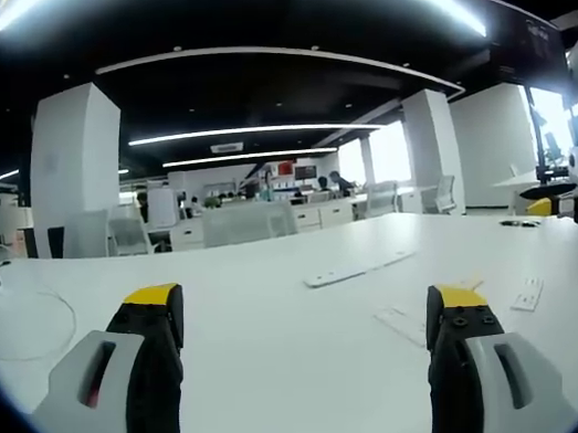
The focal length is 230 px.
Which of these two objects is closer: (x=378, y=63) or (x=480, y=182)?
(x=378, y=63)

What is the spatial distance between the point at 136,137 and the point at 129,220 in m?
3.41

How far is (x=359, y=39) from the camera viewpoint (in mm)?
2419

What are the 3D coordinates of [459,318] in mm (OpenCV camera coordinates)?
(67, 43, 69)

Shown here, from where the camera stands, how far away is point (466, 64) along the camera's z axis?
8.419 feet

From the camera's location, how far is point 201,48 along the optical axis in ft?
7.59

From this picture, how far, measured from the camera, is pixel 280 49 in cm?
257.4

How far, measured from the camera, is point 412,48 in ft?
8.11

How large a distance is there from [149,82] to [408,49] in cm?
406.1

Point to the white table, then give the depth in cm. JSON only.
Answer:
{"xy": [270, 375], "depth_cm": 24.7}

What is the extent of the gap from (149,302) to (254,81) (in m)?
3.97

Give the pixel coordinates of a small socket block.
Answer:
(527, 293)

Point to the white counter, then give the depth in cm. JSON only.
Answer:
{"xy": [270, 330], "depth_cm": 36.4}

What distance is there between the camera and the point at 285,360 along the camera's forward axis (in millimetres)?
276

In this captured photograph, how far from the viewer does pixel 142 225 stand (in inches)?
79.45

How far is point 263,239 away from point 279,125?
170.56 inches

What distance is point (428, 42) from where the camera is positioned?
7.452 ft

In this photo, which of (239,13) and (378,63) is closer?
(239,13)

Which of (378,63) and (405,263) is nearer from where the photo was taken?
(405,263)

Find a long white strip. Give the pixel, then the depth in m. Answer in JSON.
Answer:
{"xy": [359, 267], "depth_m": 0.631}

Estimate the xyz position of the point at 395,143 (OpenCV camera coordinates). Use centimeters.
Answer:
(274.0, -186.9, 537.0)
